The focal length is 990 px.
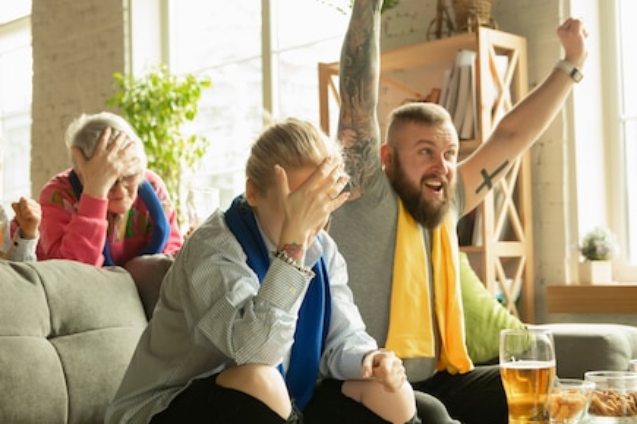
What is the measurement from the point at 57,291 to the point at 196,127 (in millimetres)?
3546

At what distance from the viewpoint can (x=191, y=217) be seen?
3491mm

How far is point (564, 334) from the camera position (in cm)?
272

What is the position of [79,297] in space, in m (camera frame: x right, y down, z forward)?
(-0.58, 0.21, 2.39)

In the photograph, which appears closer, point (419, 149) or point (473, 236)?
point (419, 149)

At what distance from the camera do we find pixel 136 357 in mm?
1948

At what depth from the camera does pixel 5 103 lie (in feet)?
24.3

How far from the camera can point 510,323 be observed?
9.16 feet

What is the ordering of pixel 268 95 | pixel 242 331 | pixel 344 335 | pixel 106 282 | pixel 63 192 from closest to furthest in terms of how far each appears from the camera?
pixel 242 331, pixel 344 335, pixel 106 282, pixel 63 192, pixel 268 95

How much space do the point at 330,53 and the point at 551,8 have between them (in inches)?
57.8

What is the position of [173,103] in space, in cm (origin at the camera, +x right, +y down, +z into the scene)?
(-78, -59, 537)

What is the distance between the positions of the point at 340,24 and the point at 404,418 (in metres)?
3.50

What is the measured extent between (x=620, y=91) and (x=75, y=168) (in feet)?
7.44

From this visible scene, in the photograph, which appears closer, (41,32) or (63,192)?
(63,192)

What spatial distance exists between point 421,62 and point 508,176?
0.67 metres

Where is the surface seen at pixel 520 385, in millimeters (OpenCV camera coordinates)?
(324, 279, 1600)

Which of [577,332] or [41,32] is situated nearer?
[577,332]

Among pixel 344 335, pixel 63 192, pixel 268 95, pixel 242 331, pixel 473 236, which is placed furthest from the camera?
pixel 268 95

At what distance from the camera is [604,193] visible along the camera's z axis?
13.4 ft

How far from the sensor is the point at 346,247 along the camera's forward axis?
99.8 inches

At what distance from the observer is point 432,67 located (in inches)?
174

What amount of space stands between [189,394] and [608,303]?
2279mm

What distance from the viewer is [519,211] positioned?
3.99 metres
